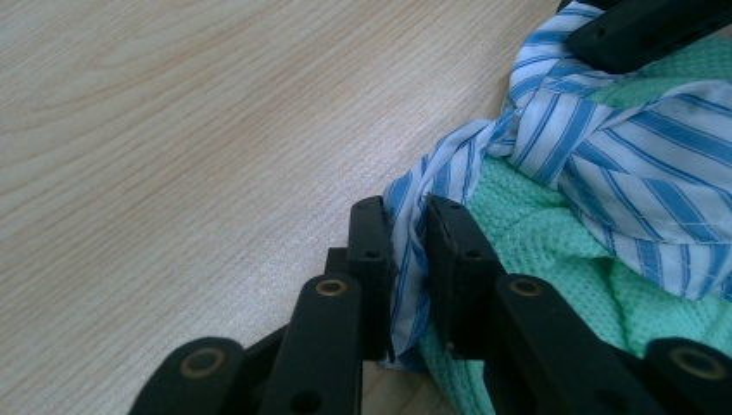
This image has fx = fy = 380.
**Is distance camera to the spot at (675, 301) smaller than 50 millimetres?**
No.

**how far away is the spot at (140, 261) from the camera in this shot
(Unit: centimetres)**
10.8 centimetres.

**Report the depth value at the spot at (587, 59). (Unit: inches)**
4.6 inches.

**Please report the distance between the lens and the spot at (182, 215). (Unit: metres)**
0.112 metres.

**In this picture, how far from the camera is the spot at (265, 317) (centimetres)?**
10.6 centimetres.

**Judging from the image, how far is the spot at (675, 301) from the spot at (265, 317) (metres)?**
0.111 metres.

